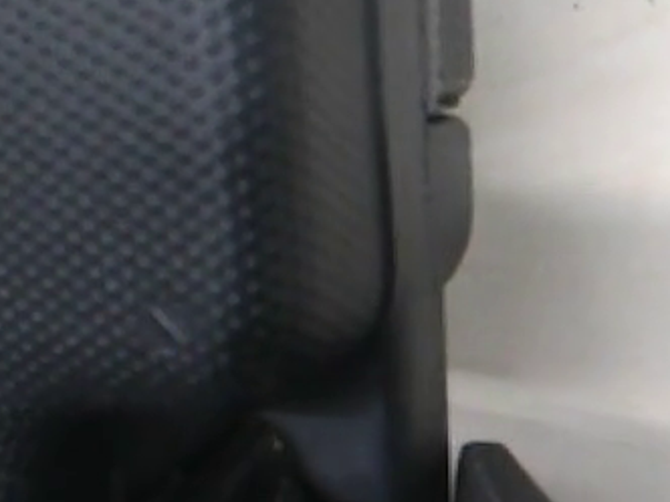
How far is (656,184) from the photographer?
0.150 m

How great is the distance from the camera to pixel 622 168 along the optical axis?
153 millimetres

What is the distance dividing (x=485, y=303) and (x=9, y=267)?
0.296 ft

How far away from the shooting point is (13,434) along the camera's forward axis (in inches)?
3.86

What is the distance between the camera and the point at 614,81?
154 mm

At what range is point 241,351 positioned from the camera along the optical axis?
0.298 ft

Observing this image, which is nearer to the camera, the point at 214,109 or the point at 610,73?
the point at 214,109

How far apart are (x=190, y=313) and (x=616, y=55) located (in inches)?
3.62

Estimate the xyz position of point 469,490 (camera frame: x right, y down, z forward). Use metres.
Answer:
(0.014, 0.025, 0.104)

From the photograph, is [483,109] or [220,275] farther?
[483,109]

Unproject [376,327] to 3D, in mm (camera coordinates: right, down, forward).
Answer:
(4, 8, 102)

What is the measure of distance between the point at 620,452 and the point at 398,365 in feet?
0.212

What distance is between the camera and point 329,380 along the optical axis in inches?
4.06

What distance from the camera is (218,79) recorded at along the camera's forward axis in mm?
88

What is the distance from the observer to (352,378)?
0.103 meters

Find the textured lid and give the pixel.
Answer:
(15, 146)
